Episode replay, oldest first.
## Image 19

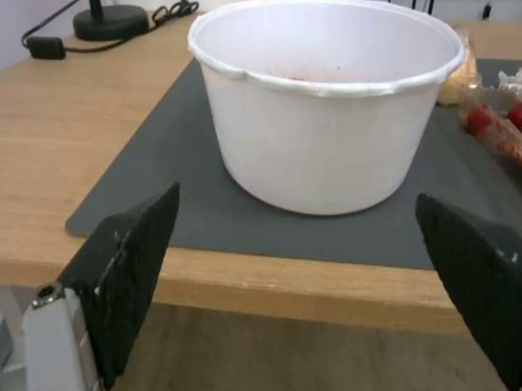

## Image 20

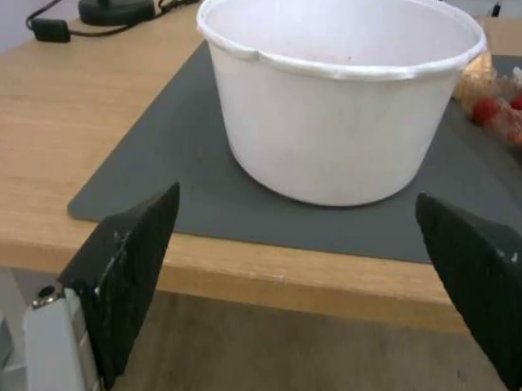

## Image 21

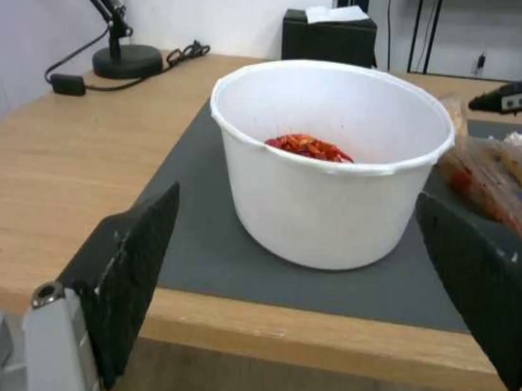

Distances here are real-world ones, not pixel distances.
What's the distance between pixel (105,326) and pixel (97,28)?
About 0.894 m.

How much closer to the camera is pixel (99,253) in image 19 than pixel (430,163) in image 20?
0.195 m.

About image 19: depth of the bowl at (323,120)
About 0.194 m.

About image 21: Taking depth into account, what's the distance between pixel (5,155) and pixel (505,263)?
About 0.523 m.

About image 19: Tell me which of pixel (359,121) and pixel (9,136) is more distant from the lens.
Pixel (9,136).

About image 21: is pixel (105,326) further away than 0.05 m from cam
Yes.

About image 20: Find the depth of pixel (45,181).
About 0.270 m.

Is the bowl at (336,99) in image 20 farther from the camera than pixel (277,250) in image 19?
No.

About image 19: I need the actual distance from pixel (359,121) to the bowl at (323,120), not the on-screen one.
About 0.023 m.

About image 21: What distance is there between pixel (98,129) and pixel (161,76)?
About 0.228 m.

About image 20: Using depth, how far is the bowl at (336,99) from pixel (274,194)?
About 0.088 m.

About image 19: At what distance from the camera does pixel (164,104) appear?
About 0.401 m.

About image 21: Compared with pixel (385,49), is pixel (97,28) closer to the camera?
Yes.

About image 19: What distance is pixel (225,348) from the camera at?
About 1.038 m.

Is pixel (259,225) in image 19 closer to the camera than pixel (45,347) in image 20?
No.

